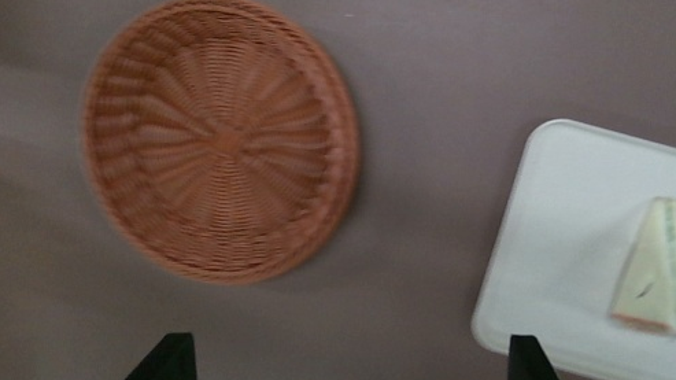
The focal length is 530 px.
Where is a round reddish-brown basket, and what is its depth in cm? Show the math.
Position in the image: (222, 131)
Opposite edges: (84, 139), (357, 139)
Apparent span = 357 - 84 = 273 px
Physical span ≈ 28.9 cm
Distance from the camera = focal length · physical span / apparent span = 530 · 28.9 / 273 = 56.1 cm
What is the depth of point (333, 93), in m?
0.519
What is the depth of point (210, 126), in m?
0.580
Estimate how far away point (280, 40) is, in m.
0.530
